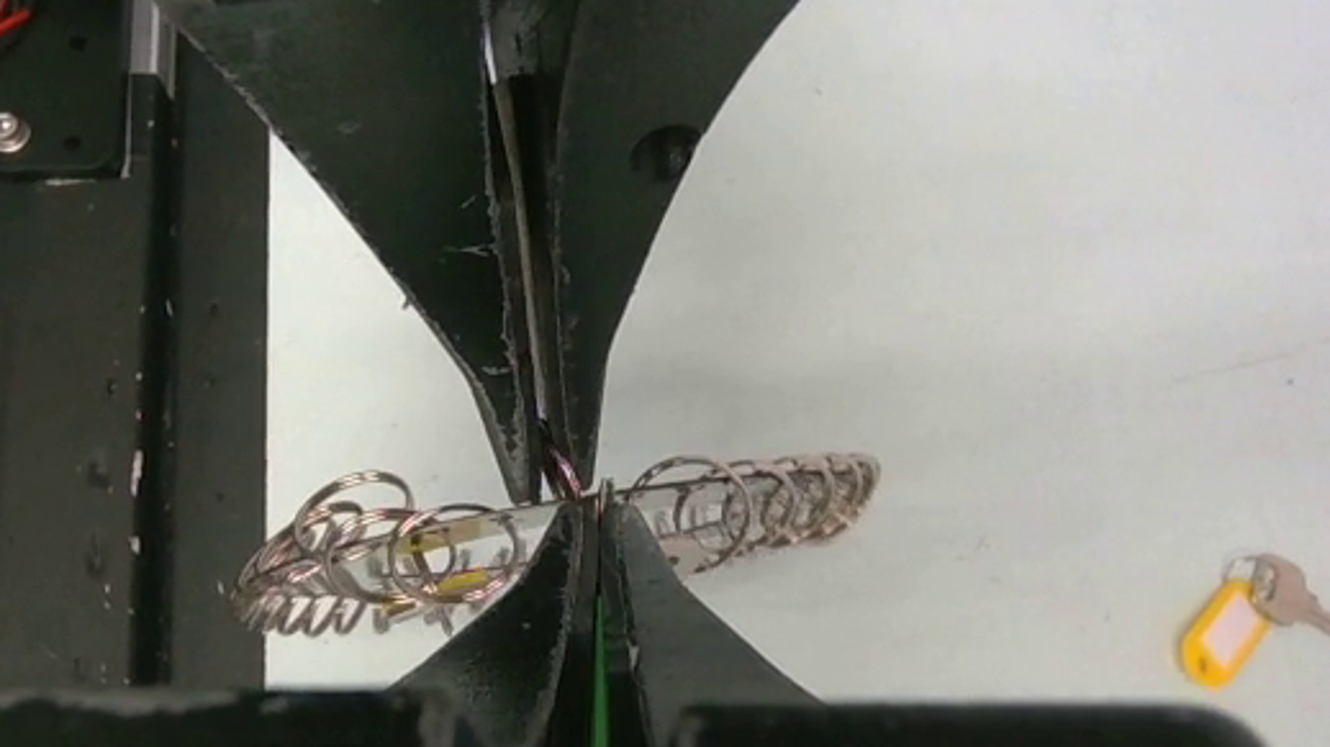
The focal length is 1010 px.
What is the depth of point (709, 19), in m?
0.085
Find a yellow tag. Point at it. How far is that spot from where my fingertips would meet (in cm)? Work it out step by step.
Where the fingertips would meet: pixel (601, 518), depth: about 14.9 cm
Yellow tag: pixel (1228, 627), depth: about 36.9 cm
Forward = object depth - fingertip depth = 36.9 - 14.9 = 22.0 cm
Right of the fingertips: about 23.1 cm
Down from the fingertips: about 6.6 cm
Total distance = sqrt(forward^2 + right^2 + down^2) = sqrt(22.0^2 + 23.1^2 + 6.6^2) = 32.6 cm
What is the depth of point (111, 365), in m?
0.348
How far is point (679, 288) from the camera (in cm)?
38.0
